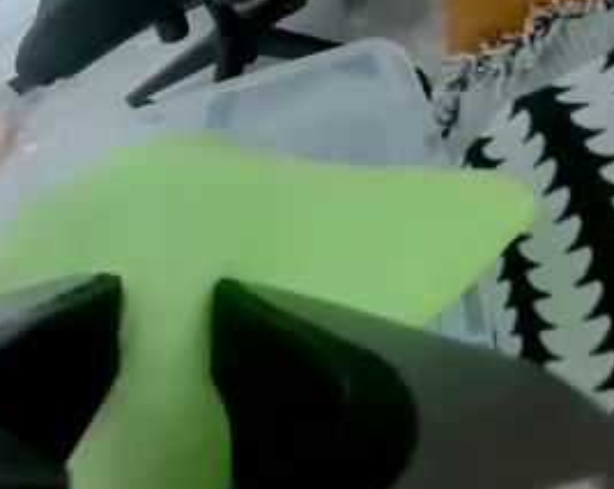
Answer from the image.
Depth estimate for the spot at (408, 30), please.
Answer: ~683 millimetres
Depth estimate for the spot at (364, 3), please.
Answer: ~733 millimetres
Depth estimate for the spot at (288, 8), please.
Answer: ~632 millimetres
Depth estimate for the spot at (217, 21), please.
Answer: ~561 millimetres
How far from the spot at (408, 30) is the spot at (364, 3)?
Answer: ~147 millimetres
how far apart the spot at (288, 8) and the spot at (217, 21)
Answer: ~170 millimetres
